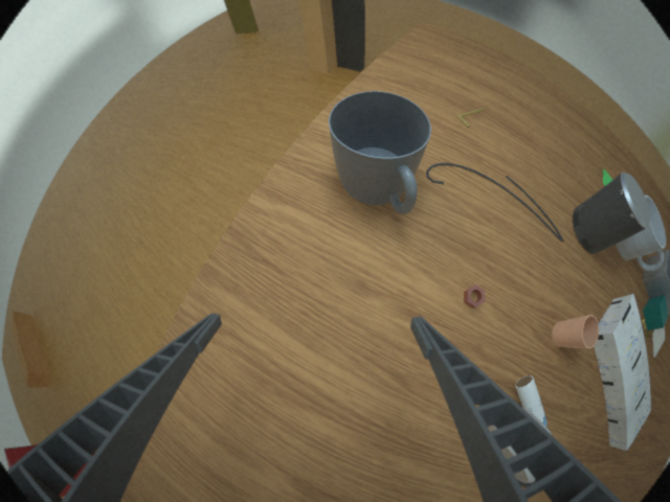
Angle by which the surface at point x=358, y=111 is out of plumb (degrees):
1
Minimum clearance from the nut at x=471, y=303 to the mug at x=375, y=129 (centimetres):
9.4
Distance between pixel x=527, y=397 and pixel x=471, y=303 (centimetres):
12.4
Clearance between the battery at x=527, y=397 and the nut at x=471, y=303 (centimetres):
10.2
